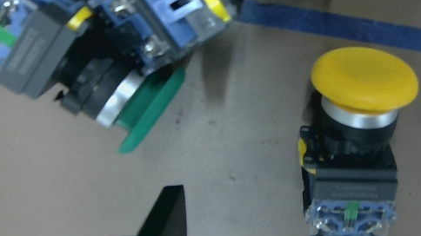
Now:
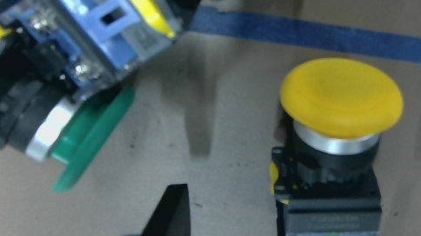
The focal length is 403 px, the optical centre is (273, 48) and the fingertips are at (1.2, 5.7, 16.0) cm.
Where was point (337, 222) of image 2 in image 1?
[358, 191]
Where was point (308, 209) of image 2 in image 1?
[332, 178]
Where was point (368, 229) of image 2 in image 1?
[385, 199]
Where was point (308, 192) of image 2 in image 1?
[333, 162]
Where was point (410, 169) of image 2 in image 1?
out of view
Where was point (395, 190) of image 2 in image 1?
[410, 169]
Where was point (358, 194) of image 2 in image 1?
[377, 166]
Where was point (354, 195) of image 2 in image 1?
[374, 167]
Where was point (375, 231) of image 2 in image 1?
[391, 201]
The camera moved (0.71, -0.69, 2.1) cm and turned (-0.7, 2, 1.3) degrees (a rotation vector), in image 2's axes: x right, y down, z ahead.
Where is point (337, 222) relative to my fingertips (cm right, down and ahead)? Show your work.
Same point in image 1: (358, 191)
Lens distortion: small
Corrected for the turn = (358, 191) rotated by (0.7, -2, -1.3) degrees = (346, 183)
Disparity in y = 183 - 222 = -39 px
Pixels from centre = 183 - 48 = 135 px
Depth = (focal length · move down - pixels from centre · move ahead) / disparity = (403 · (-0.69) - 135 · 2.1) / (-39) = (-278.07 - 283.5) / (-39) = -561.57 / (-39) = 14.4 cm
Right of the camera = (x - centre x) · depth / focal length = (337 - 273) · 14.4 / 403 = 2.3 cm
Down from the camera = (y - centre y) · depth / focal length = (222 - 48) · 14.4 / 403 = 6.2 cm
Offset = (right, down, depth) - fingertips = (2.3, 6.2, 14.4) - (1.2, 5.7, 16.0) = (1.1, 0.5, -1.6) cm
Between the fingers? yes
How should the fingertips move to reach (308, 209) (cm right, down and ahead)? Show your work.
Same point in image 1: (332, 178)
Lens distortion: small
Corrected for the turn = (332, 178) rotated by (0.7, -2, -1.3) degrees = (320, 171)
Disparity in y = 171 - 209 = -38 px
Pixels from centre = 171 - 48 = 123 px
Depth = (focal length · move down - pixels from centre · move ahead) / disparity = (403 · (-0.69) - 123 · 2.1) / (-38) = (-278.07 - 258.3) / (-38) = -536.37 / (-38) = 14.1 cm
Right of the camera = (x - centre x) · depth / focal length = (308 - 273) · 14.1 / 403 = 1.2 cm
Down from the camera = (y - centre y) · depth / focal length = (209 - 48) · 14.1 / 403 = 5.6 cm
Offset = (right, down, depth) - fingertips = (1.2, 5.6, 14.1) - (1.2, 5.7, 16.0) = (0.0, -0.1, -1.9) cm
Between the fingers? yes
